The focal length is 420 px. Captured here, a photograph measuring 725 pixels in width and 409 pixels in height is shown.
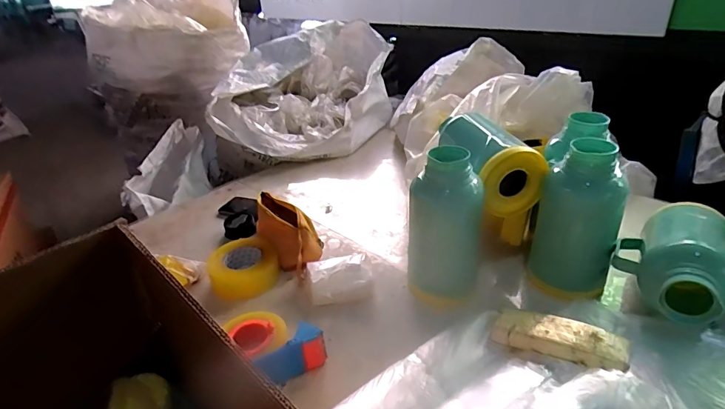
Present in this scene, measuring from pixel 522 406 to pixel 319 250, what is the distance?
482 mm

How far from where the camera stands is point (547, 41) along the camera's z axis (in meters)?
1.680

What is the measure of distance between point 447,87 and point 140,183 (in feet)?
3.279

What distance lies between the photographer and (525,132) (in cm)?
114.3

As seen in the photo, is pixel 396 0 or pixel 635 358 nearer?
pixel 635 358

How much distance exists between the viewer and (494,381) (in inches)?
22.10

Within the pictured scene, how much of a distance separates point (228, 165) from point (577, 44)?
55.10 inches

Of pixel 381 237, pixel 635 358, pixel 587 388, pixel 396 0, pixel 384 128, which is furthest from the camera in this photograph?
pixel 396 0

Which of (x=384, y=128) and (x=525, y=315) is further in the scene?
(x=384, y=128)

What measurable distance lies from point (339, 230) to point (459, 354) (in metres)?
0.455

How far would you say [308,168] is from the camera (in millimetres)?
1335

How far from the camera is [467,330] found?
643 mm

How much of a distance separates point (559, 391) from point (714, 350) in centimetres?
25.4

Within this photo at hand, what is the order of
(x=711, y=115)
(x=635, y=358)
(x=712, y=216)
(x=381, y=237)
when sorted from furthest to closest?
(x=711, y=115)
(x=381, y=237)
(x=712, y=216)
(x=635, y=358)

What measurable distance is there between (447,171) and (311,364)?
0.370 meters

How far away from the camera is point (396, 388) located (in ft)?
1.838

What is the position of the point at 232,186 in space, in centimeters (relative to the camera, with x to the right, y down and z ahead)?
(-37.2, -5.2, 121.6)

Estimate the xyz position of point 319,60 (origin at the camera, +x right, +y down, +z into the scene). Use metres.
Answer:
(-0.155, -0.516, 1.522)

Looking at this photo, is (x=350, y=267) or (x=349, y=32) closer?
(x=350, y=267)

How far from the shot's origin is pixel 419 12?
2.174m

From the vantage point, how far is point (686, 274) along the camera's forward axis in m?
0.589

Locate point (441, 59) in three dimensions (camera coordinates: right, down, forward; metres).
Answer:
(0.248, -0.455, 1.333)

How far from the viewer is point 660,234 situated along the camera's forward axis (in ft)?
2.291
